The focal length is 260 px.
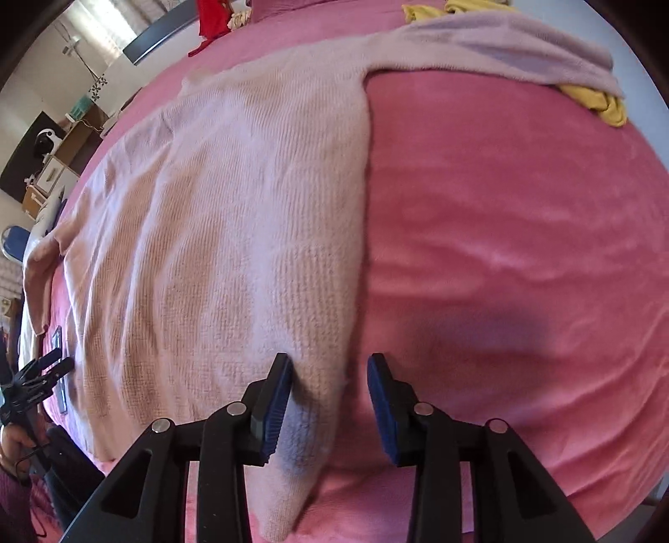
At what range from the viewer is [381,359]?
109 mm

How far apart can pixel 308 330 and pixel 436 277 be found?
6.4 centimetres

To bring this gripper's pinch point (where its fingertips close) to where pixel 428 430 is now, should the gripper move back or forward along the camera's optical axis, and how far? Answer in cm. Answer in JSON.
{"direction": "back", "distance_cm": 6.6}

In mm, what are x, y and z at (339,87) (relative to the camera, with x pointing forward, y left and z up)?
(144, -6, 146)

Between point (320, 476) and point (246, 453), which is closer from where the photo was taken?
point (246, 453)

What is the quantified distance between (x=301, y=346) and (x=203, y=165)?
0.156 metres

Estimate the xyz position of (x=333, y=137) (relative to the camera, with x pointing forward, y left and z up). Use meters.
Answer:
(0.133, -0.001, 0.090)

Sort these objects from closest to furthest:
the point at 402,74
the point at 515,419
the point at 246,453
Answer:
the point at 246,453 → the point at 515,419 → the point at 402,74

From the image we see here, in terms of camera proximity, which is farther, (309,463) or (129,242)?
(129,242)

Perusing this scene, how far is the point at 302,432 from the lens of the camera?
11.1 centimetres

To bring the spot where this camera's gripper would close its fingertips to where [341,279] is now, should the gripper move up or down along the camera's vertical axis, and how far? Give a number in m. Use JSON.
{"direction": "up", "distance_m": 0.042}

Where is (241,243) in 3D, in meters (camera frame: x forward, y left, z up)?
(0.140, 0.050, 0.027)

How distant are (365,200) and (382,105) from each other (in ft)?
0.254

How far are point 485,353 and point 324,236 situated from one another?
9.7 cm

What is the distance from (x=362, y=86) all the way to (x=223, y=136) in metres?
0.111

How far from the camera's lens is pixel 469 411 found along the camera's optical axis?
0.105 m

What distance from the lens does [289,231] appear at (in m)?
0.123

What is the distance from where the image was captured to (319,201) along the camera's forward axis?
4.92 inches

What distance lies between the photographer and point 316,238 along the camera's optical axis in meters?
0.121

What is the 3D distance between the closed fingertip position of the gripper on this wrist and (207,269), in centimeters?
9.2

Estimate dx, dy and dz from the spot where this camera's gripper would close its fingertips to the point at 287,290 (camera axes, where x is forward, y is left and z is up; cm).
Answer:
(-1.1, 2.1, 3.7)

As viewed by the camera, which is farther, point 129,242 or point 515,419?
point 129,242

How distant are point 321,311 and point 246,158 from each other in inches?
4.57

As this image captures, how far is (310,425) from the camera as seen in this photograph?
0.111 m

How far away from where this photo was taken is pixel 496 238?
0.367 ft

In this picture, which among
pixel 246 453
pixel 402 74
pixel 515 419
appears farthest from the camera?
pixel 402 74

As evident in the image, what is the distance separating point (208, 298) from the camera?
14.0 cm
